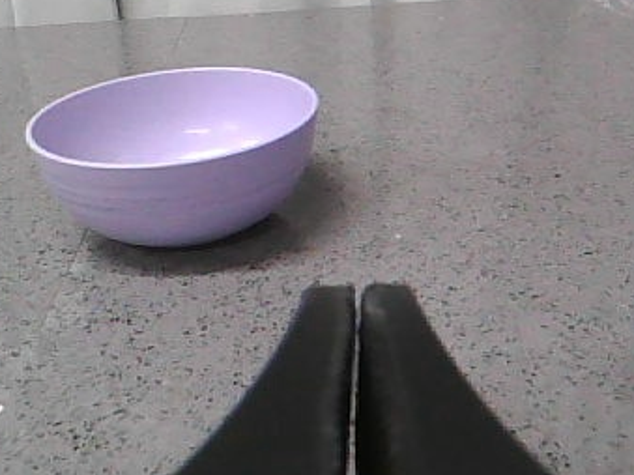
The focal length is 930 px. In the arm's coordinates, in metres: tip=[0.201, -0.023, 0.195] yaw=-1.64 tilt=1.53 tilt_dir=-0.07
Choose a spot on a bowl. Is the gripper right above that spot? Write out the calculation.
Bowl: pixel (159, 184)
Where the gripper would land: below the image
Error right in the image ≈ -0.080 m
Error up in the image ≈ 0.237 m
Image right, in the arm's axes = (cos(yaw), sin(yaw)) = (cos(-1.64), sin(-1.64)) = (-0.069, -0.998)
Image up, in the arm's axes = (-sin(yaw), cos(yaw)) = (0.998, -0.069)
Move = error right * image right + error up * image up = -0.080 * (-0.069, -0.998) + 0.237 * (0.998, -0.069) = (0.242, 0.063) m
Goal = tip + move = (0.201, -0.023) + (0.242, 0.063) = (0.443, 0.040) m
Length of the move = sqrt(0.242^2 + 0.063^2) = 0.250 m
Lined up (within 0.02 m)? 0.250 >= 0.02, so no
